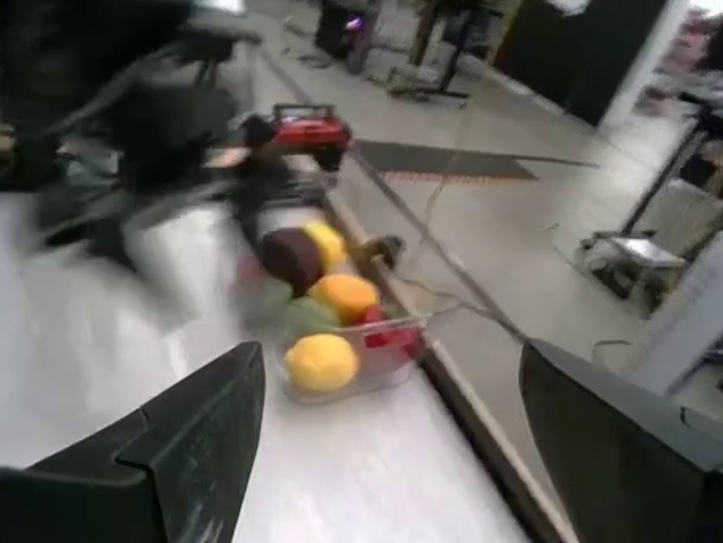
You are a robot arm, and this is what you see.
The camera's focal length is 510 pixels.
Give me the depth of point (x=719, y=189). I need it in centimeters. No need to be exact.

~249 cm.

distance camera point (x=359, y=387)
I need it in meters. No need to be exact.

~0.49 m.

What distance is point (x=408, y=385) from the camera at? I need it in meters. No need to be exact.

~0.52 m.

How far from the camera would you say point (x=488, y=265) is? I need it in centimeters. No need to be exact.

~255 cm.

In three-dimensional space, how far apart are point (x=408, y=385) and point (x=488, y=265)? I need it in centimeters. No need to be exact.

~211 cm.

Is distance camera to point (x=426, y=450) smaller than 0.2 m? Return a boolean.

False

